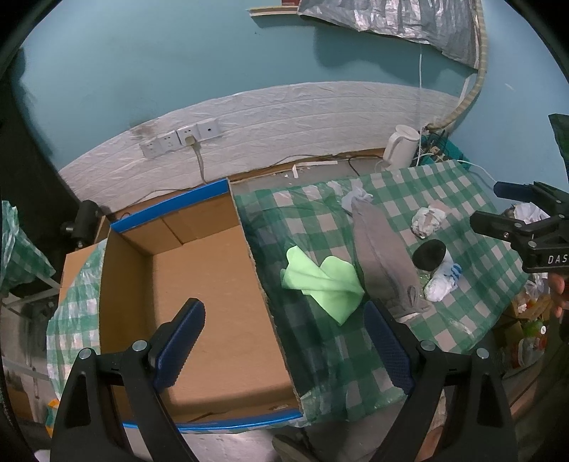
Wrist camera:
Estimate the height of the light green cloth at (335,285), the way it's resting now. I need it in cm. 2.3 cm
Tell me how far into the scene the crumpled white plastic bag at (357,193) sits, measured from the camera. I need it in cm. 35.1 cm
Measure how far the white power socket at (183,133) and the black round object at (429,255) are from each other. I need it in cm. 86.8 cm
